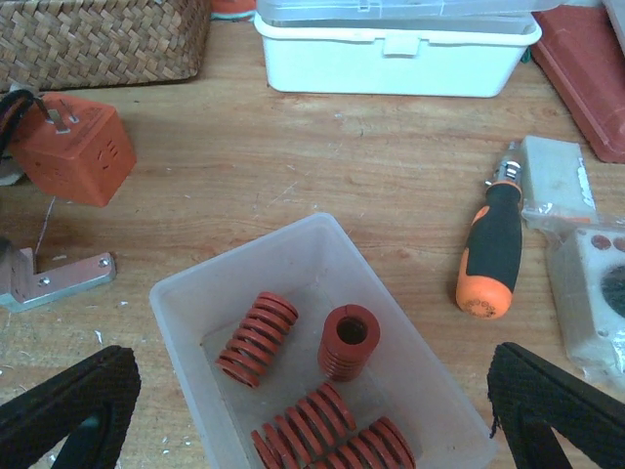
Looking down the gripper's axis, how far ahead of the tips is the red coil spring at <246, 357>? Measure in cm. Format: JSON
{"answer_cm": 9.1}
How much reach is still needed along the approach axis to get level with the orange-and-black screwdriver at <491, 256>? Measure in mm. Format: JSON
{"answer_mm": 149}
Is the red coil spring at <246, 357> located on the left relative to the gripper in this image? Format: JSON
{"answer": true}
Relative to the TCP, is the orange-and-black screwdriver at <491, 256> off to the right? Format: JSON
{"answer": true}
